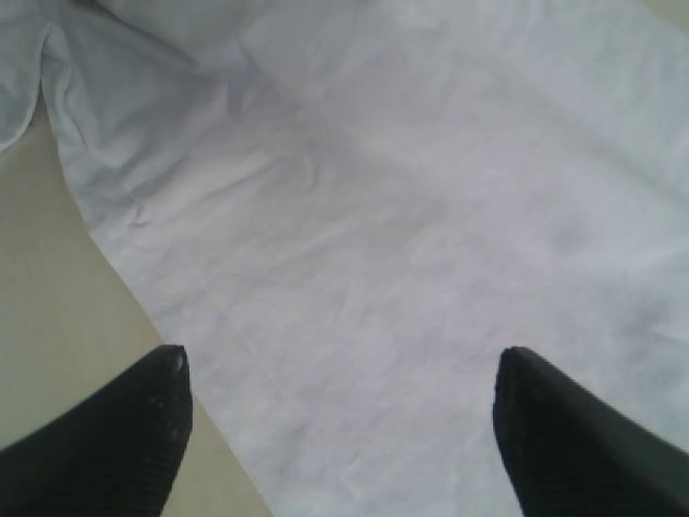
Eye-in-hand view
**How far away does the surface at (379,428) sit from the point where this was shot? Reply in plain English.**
From the lens, the surface at (379,428) is about 20.5 centimeters away.

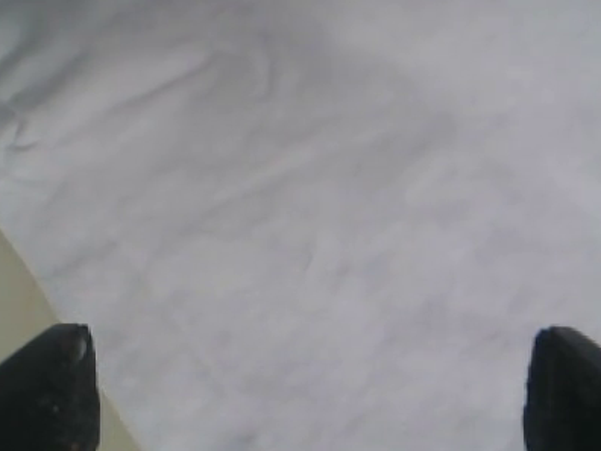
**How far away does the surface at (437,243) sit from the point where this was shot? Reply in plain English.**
From the lens, the surface at (437,243) is about 21.4 centimeters away.

